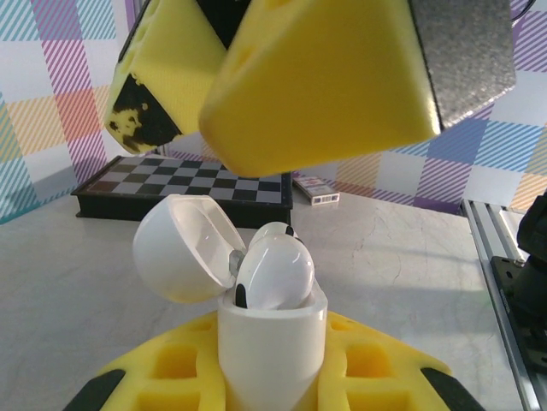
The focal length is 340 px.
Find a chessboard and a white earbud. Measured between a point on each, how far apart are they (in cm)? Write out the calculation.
Chessboard: at (132, 184), depth: about 57.7 cm
White earbud: at (274, 280), depth: about 6.0 cm
Difference across the image: about 24.2 cm
Depth difference = 57.7 - 6.0 = 51.7 cm
Distance = sqrt(difference across the image^2 + depth difference^2) = sqrt(24.2^2 + 51.7^2) = 57.1 cm
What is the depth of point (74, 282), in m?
0.416
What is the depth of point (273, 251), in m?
0.062
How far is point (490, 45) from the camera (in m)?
0.062
